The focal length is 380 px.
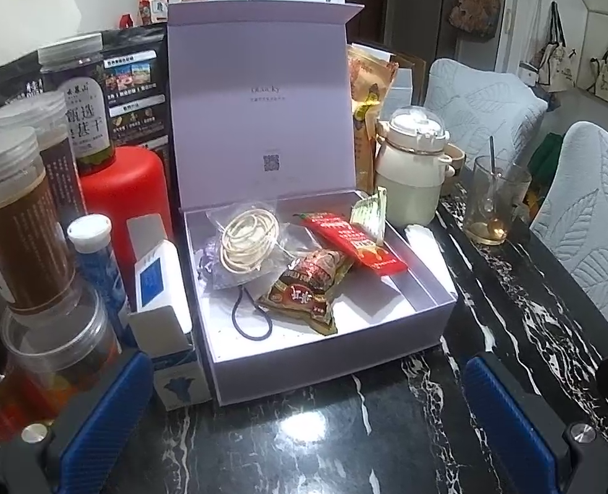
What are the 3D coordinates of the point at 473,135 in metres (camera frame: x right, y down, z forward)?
(0.389, -0.254, 0.785)

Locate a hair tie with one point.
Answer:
(248,316)

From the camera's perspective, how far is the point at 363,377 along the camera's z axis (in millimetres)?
325

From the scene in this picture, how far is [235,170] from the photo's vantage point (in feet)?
1.415

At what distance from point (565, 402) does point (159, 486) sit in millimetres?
373

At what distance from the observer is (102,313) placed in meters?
0.231

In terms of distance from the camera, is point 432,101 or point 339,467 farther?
point 432,101

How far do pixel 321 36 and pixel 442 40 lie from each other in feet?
9.692

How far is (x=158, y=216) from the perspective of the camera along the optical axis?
310 mm

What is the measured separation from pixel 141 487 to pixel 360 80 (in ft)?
1.667

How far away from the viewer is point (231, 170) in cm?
43.0

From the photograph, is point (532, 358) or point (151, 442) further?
point (532, 358)

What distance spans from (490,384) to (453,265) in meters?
0.401

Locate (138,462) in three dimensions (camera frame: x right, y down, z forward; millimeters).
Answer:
(-128, 167, 239)

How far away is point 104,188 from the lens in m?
0.281

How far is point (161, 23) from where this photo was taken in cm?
36.0

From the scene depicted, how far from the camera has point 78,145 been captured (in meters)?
0.268

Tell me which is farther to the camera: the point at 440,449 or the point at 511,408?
the point at 440,449
